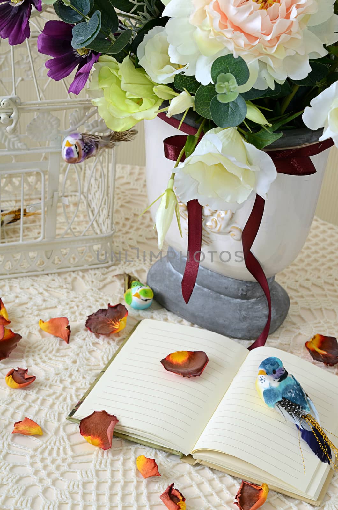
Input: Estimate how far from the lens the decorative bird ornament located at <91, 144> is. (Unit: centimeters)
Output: 82.6 cm.
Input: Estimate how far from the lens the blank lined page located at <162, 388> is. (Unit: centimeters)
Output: 74.4 cm.
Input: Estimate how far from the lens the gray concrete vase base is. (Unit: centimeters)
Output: 83.6 cm.
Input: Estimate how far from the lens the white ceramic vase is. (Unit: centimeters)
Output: 77.8 cm.
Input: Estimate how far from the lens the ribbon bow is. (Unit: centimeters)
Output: 75.1 cm.
